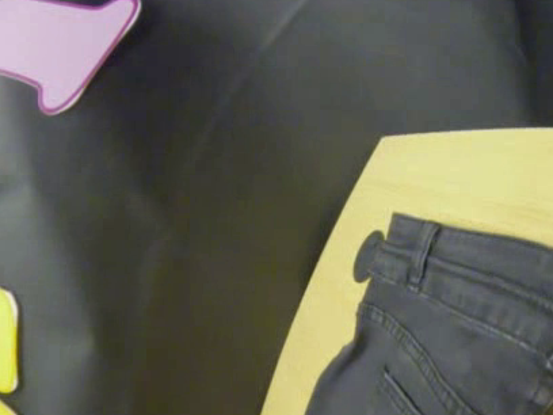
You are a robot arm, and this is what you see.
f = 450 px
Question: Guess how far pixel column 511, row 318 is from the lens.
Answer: 6.5in

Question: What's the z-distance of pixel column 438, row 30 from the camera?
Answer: 18.3in

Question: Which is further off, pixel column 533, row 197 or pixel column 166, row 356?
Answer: Pixel column 166, row 356

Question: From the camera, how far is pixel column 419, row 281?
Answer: 9.7in

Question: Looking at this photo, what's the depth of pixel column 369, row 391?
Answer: 9.8in

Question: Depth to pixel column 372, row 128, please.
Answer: 20.4in

